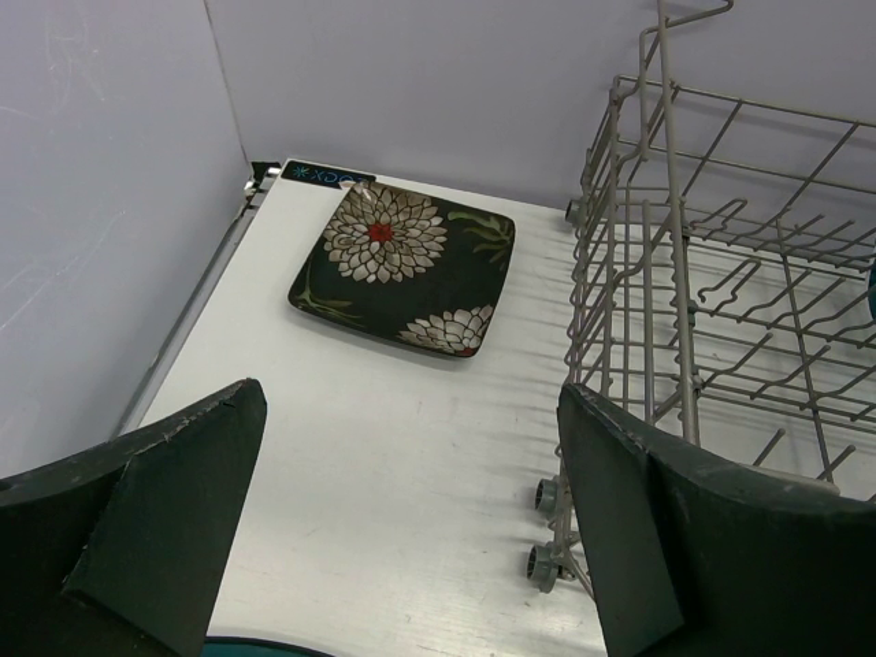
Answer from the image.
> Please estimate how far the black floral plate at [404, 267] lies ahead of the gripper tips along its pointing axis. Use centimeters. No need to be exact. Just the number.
32
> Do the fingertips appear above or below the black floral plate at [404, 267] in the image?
below
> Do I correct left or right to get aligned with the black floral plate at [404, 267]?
left
